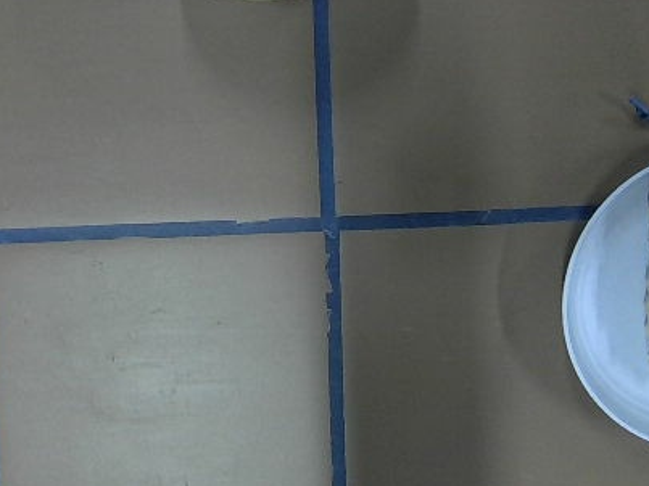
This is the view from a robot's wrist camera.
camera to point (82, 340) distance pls 50.0 centimeters
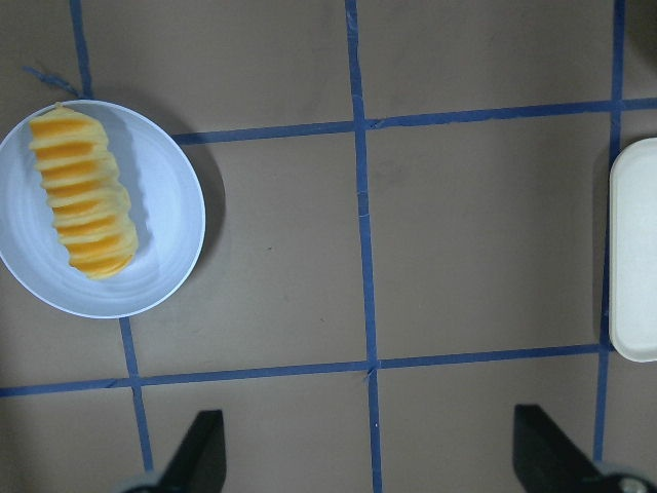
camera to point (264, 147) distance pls 44.7 centimeters
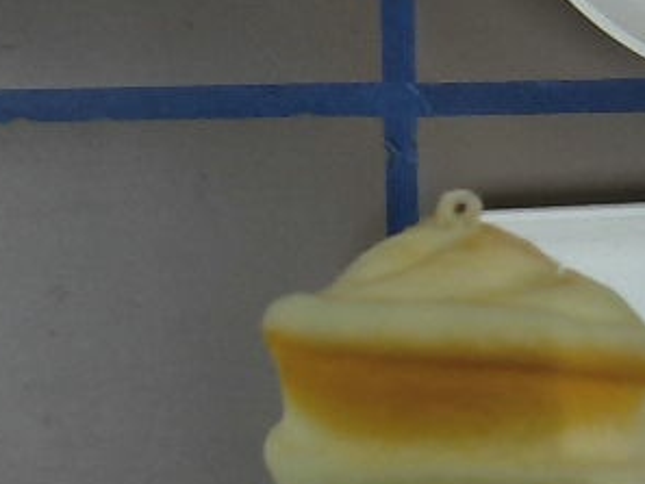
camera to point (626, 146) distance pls 29.9 centimeters
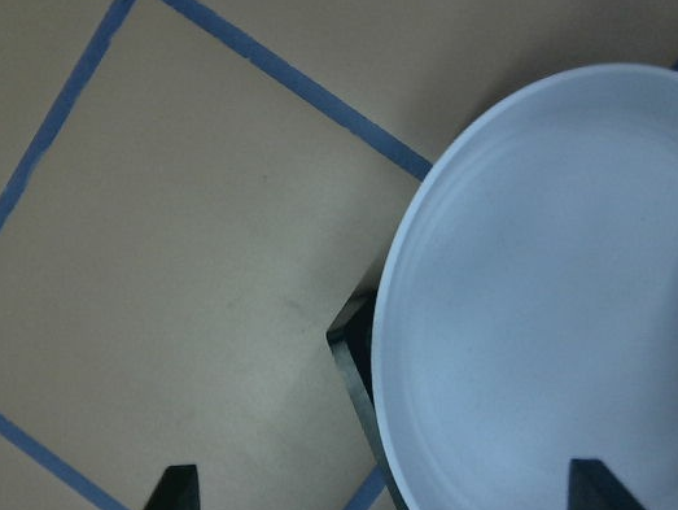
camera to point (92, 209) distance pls 30.2 centimeters
